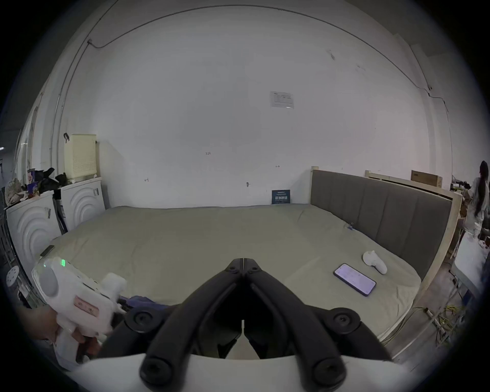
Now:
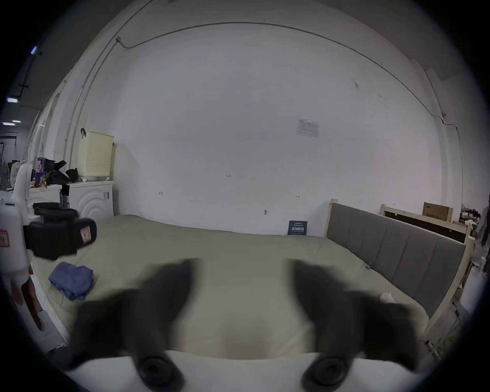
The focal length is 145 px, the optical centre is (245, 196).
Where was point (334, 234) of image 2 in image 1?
[316, 200]
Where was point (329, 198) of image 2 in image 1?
[309, 166]
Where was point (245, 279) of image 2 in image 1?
[227, 244]
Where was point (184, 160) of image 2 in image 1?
[165, 144]
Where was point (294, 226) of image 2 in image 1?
[278, 195]
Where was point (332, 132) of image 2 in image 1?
[307, 102]
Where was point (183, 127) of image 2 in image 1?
[160, 113]
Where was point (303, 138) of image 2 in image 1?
[278, 110]
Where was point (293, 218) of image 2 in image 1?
[275, 188]
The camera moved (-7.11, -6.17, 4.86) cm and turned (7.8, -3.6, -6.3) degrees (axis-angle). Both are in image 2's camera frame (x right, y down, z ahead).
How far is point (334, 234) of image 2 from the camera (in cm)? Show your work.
Match in image 1: (316, 200)
Lens distortion: too large to triangulate
Estimated depth: about 100.4 cm
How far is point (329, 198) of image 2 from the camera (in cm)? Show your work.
Match in image 1: (309, 166)
Lens distortion: too large to triangulate
Estimated depth: about 119.9 cm
